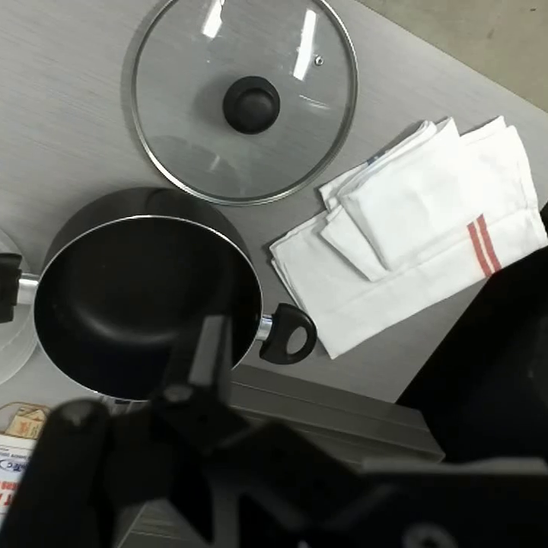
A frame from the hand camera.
The dark round knob measures 2.2 in across.
A gripper closing on the pot handle seen at (291, 318) needs an opening of about 2.3 in.
The distance from the camera to the dark round knob comes out to 21.8 in.
